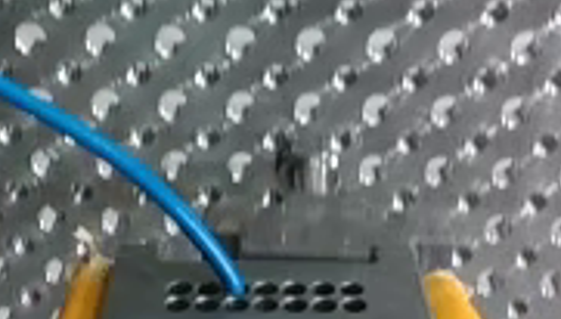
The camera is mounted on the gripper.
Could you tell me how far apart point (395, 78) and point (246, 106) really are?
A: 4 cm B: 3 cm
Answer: A: 4 cm
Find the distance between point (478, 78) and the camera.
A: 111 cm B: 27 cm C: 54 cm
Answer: B: 27 cm
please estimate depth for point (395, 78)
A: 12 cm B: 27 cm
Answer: B: 27 cm
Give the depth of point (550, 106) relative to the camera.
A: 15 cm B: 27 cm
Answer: B: 27 cm
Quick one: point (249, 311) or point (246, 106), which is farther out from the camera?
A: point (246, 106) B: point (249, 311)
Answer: A: point (246, 106)
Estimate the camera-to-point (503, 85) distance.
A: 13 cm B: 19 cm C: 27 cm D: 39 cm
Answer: C: 27 cm
